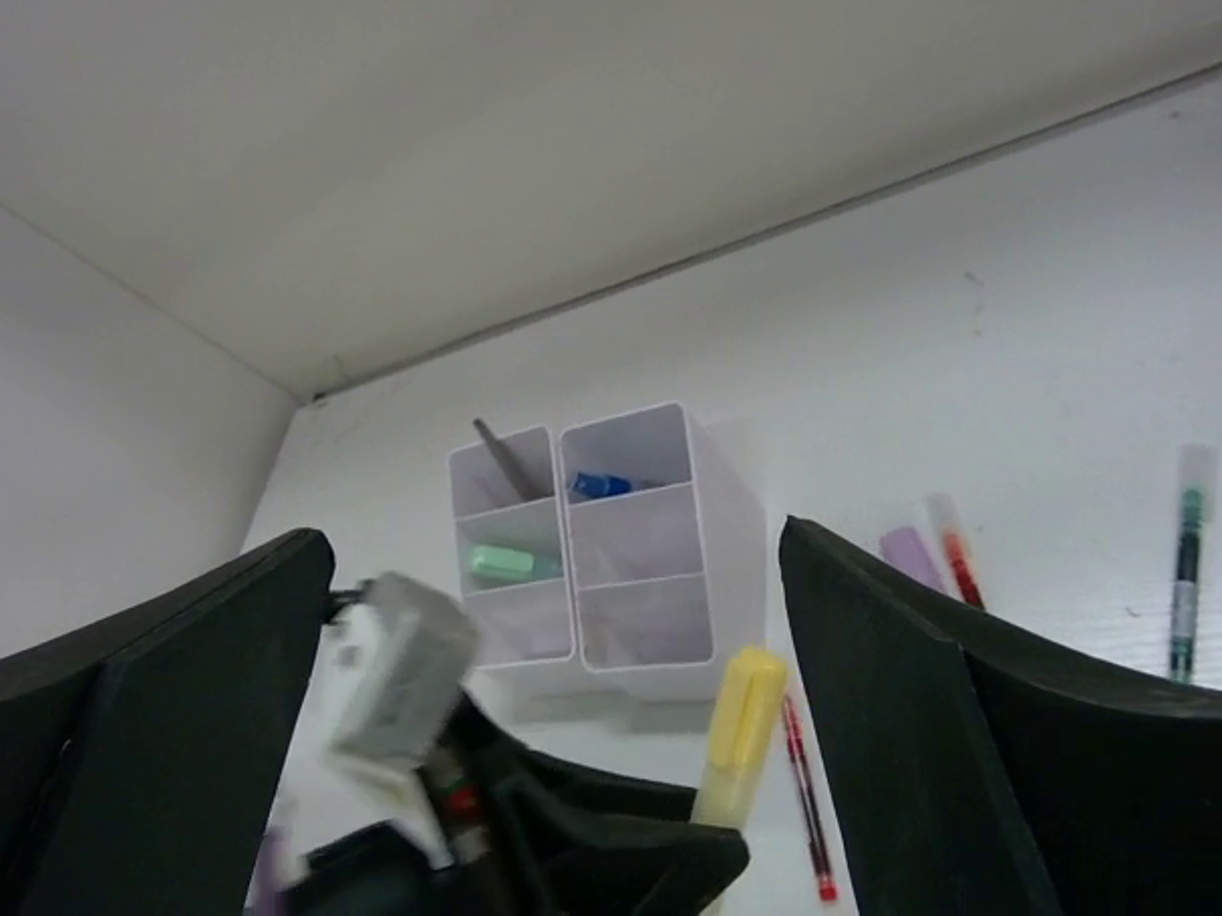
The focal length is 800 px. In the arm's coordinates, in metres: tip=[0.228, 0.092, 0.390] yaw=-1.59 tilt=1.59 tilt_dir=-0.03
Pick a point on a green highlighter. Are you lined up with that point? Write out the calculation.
Green highlighter: pixel (508, 564)
Spot straight below the gripper: (991, 896)
Offset right in the image ≈ -0.243 m
Offset up in the image ≈ 0.227 m
Image right, in the arm's axes = (cos(yaw), sin(yaw)) = (cos(-1.59), sin(-1.59)) = (-0.019, -1.000)
Image up, in the arm's axes = (-sin(yaw), cos(yaw)) = (1.000, -0.019)
Move = offset right × image right + offset up × image up = -0.243 × (-0.019, -1.000) + 0.227 × (1.000, -0.019) = (0.232, 0.239) m
Target = tip + move = (0.228, 0.092) + (0.232, 0.239) = (0.460, 0.331) m
Length of the move = √(0.232² + 0.239²) = 0.333 m
Lined up (within 0.02 m)? 0.333 ≥ 0.02, so no
